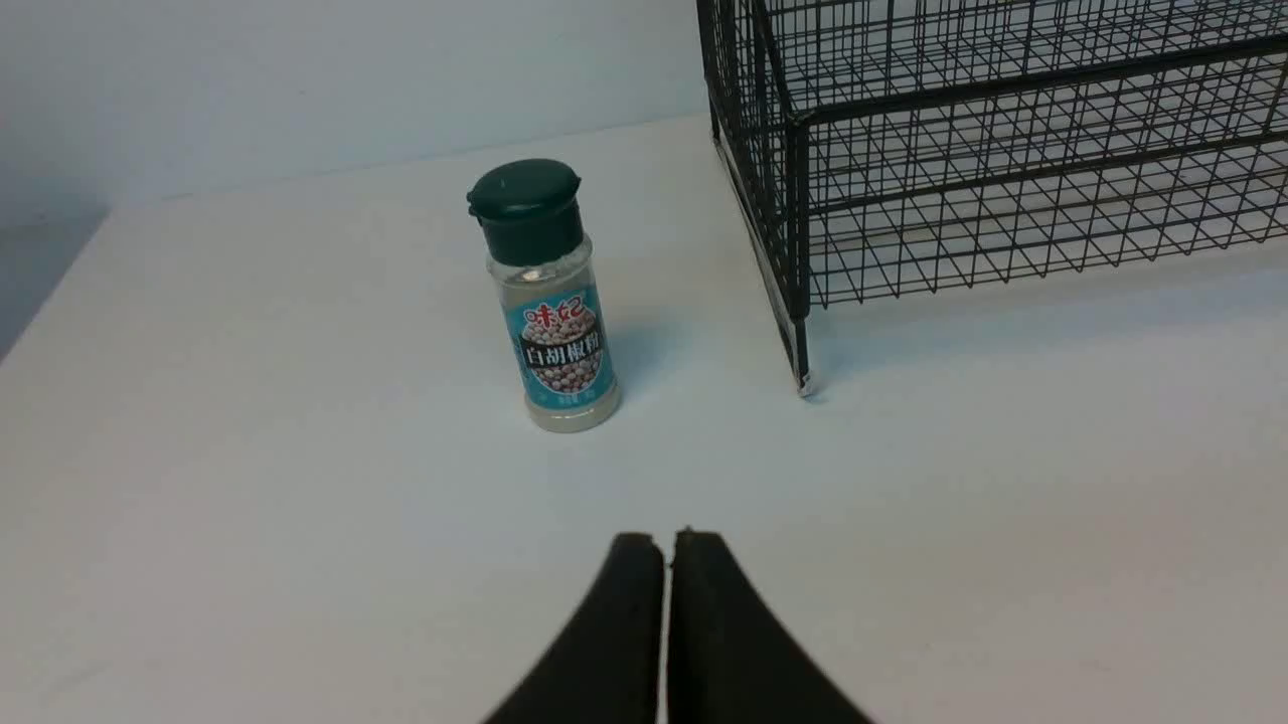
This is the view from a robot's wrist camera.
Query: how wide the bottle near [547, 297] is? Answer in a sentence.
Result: The real width of the bottle near [547, 297] is roughly 3.6 cm.
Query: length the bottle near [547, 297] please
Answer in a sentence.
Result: In the real world, the longest dimension of the bottle near [547, 297] is about 10.6 cm.
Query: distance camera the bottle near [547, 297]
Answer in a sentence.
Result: The distance between the lens and the bottle near [547, 297] is 32.1 cm.
